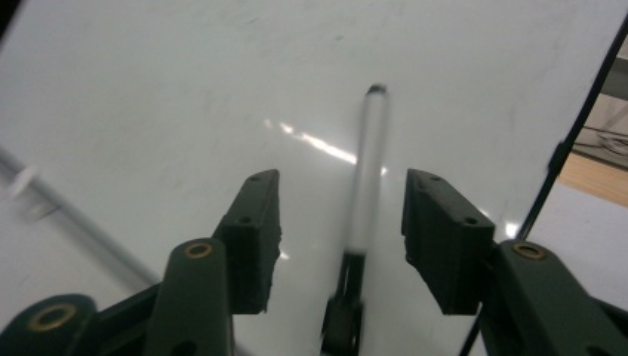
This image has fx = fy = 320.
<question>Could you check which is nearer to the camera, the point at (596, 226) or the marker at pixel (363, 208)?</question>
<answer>the marker at pixel (363, 208)</answer>
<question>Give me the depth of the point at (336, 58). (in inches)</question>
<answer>6.5 inches</answer>
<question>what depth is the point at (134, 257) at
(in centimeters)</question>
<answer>18.4 centimeters</answer>
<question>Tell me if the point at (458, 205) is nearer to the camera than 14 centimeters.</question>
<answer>yes</answer>
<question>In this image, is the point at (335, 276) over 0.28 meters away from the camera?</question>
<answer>no</answer>
